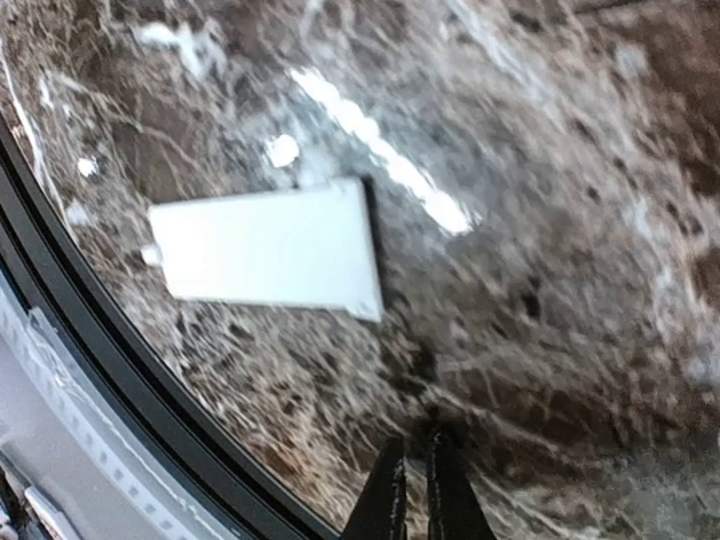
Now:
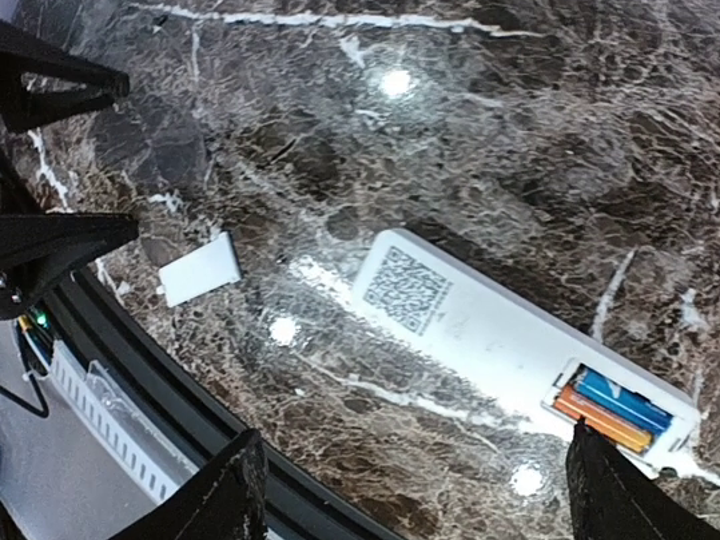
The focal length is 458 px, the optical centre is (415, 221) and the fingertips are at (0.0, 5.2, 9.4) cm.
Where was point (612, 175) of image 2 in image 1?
out of view
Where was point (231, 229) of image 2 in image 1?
[373, 176]
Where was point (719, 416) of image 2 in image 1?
out of view
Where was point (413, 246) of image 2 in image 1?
out of view
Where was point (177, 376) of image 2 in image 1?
[176, 398]
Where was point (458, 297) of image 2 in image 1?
out of view
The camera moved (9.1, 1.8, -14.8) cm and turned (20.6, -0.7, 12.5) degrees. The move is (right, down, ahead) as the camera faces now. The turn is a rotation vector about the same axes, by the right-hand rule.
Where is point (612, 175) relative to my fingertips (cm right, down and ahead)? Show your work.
Match in image 1: out of view, so can't triangulate
Estimated depth ≈ 17.1 cm
Right of the camera ≈ 7.9 cm
Down from the camera ≈ -1.8 cm
From the fingertips = (right, down, depth) - fingertips = (7.9, -1.8, 17.1) - (0.0, 5.2, 9.4) = (7.9, -7.0, 7.7) cm
If I closed now, would that point be between the fingertips? no
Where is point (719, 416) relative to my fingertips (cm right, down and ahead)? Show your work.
Match in image 1: out of view, so can't triangulate
Estimated depth ≈ 15.5 cm
Right of the camera ≈ 13.1 cm
Down from the camera ≈ 8.4 cm
From the fingertips = (right, down, depth) - fingertips = (13.1, 8.4, 15.5) - (0.0, 5.2, 9.4) = (13.1, 3.2, 6.1) cm
If I closed now, would that point be between the fingertips? no
